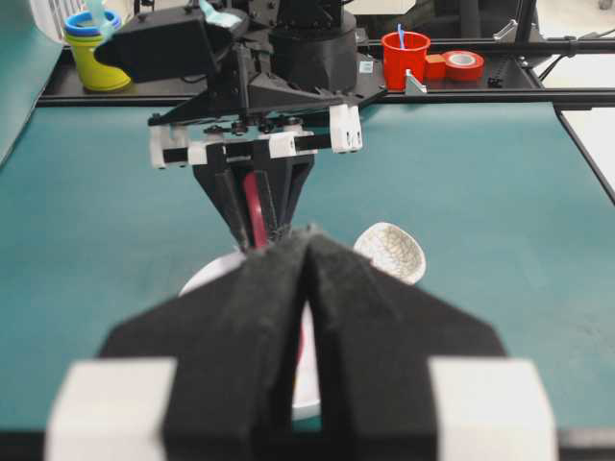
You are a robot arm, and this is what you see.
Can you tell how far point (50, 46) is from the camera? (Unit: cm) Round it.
94
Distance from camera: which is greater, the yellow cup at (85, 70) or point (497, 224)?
yellow cup at (85, 70)
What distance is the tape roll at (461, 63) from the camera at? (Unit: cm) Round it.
94
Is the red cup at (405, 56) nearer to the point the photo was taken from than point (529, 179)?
no
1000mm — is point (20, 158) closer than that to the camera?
yes
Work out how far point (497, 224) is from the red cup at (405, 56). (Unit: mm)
338
